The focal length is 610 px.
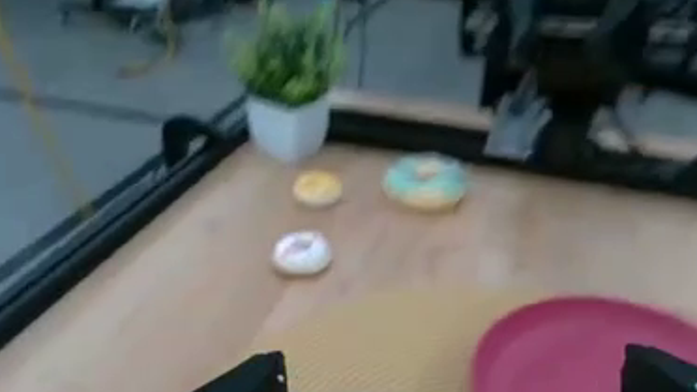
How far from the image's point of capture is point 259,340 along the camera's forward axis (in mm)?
437

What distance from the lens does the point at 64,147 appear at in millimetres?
2804

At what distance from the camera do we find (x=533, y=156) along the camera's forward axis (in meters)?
0.678

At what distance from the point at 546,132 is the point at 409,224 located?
0.207 meters

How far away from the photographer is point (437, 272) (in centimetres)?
51.4

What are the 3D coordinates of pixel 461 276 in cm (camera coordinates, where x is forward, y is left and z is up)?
(50.9, -9.7, -6.9)

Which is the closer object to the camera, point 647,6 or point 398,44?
point 647,6

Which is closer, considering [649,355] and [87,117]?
[649,355]

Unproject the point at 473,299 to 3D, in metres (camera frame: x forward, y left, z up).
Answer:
(0.478, -0.101, -0.083)

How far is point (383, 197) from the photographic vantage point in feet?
2.061

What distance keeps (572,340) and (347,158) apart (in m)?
0.361

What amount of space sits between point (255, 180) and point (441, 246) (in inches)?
8.60

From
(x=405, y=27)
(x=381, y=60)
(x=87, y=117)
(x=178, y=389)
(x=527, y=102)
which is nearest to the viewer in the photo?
(x=178, y=389)

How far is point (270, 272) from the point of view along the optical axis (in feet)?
1.677

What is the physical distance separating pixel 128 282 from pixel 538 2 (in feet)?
1.290

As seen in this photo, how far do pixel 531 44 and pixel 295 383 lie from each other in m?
0.305

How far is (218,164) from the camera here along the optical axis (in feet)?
2.239

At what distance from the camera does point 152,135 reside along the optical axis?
2.934m

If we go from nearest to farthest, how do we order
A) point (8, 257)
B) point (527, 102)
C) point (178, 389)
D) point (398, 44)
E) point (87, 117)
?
1. point (178, 389)
2. point (527, 102)
3. point (8, 257)
4. point (87, 117)
5. point (398, 44)

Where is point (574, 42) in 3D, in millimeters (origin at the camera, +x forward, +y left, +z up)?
(475, -177, 119)

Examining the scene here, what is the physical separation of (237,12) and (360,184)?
444.8cm

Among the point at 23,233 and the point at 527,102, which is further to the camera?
the point at 23,233

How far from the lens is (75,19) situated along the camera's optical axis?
4701mm
